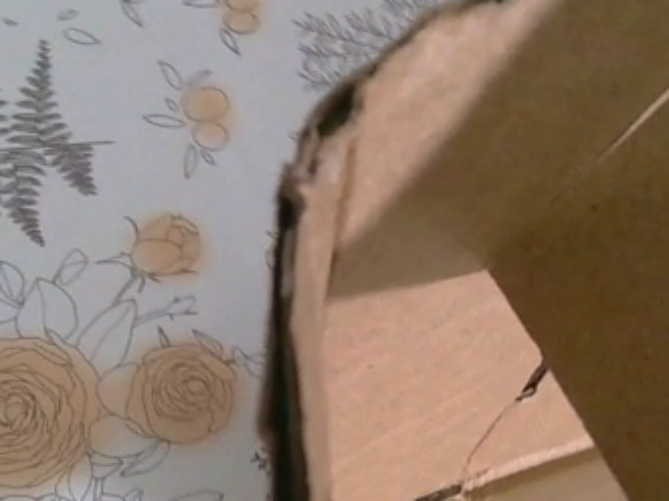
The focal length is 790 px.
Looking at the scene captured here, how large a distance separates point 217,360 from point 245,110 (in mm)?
74

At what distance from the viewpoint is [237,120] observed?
0.228 m

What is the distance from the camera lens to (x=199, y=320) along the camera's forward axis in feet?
0.678

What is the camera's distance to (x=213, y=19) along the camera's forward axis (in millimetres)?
239

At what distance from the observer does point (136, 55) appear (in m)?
0.231

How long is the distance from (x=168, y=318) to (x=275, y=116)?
6.7cm

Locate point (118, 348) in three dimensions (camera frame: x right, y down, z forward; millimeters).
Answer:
(-56, 25, 201)

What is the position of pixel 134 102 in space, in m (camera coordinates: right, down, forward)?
(-0.057, -0.042, 0.226)

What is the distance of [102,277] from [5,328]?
28 millimetres

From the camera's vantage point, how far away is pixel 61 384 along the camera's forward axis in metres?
0.196

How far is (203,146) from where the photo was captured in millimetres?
224

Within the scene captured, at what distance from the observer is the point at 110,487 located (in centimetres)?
18.9

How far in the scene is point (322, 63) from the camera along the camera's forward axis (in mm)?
239

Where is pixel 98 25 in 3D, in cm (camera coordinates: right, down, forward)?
(-6.9, -6.5, 23.3)

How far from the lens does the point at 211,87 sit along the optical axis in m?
0.231

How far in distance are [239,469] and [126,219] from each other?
0.243ft

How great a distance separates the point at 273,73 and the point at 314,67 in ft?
0.040
